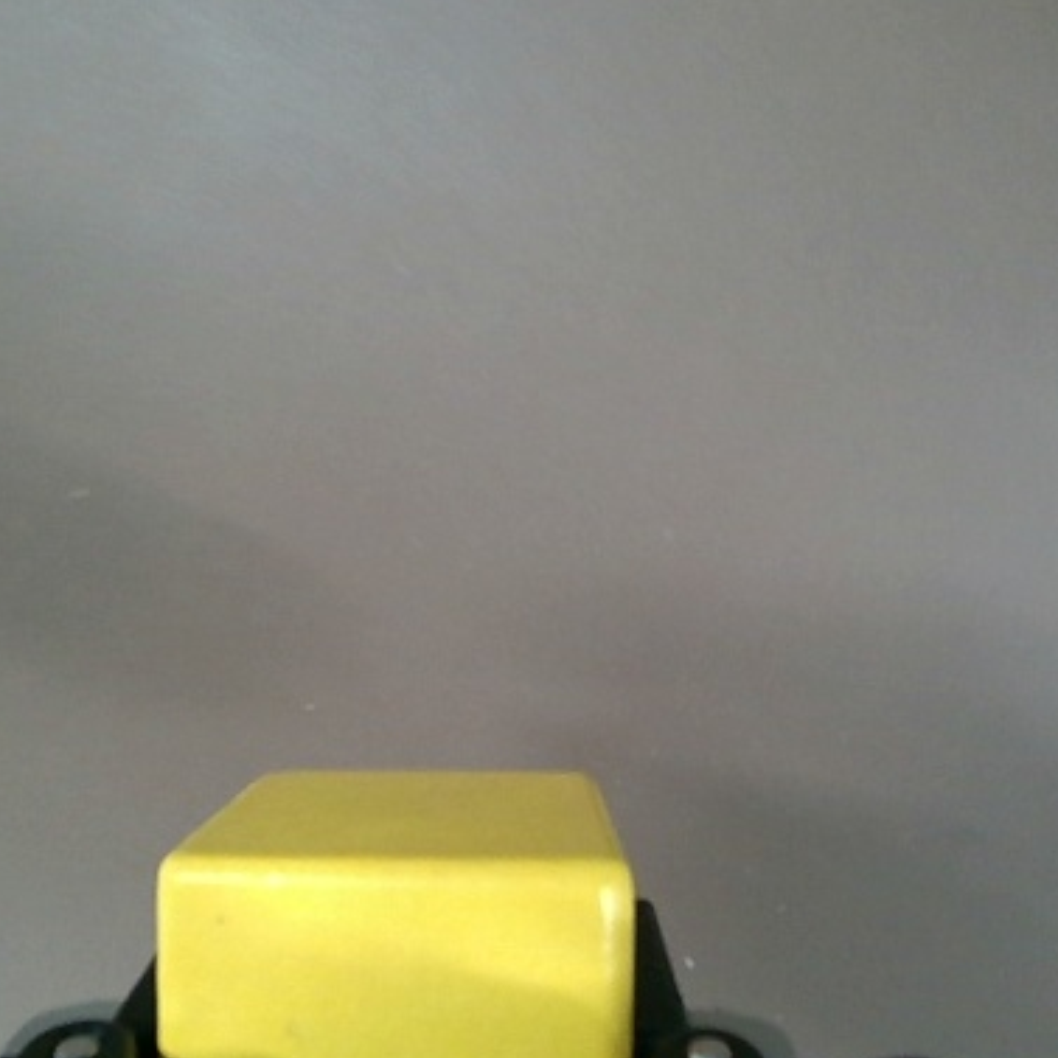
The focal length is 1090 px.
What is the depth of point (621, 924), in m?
0.115
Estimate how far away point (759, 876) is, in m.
0.314
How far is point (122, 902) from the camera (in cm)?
33.9
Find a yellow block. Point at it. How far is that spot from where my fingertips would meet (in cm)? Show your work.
Where the fingertips would meet: at (429, 958), depth ≈ 16.4 cm
Yellow block: at (397, 949), depth ≈ 11.3 cm
Ahead = object depth − fingertip depth = 11.3 − 16.4 = -5.1 cm
Right of the fingertips ≈ 0.0 cm
Down from the fingertips ≈ -1.9 cm
Total distance = √(ahead² + right² + down²) = √((-5.1)² + 0.0² + (-1.9)²) = 5.4 cm
